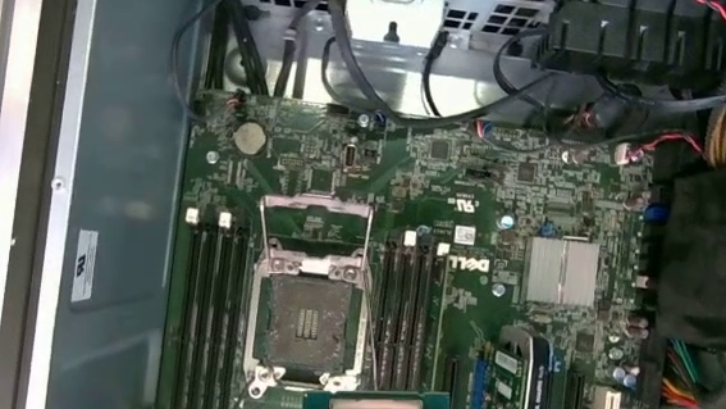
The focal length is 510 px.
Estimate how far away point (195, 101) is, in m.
0.32
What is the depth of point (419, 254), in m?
0.32
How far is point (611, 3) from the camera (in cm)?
25.9
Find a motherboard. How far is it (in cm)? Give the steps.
Pixel: (357, 251)
Endpoints: (169, 294), (639, 342)
Size in the image = √((639 − 169)² + (342 − 294)²) = 472 px
Real size ≈ 30.9 cm
Distance from the camera = focal length × real size ÷ size in the image = 510 × 30.9 ÷ 472 = 33.4 cm
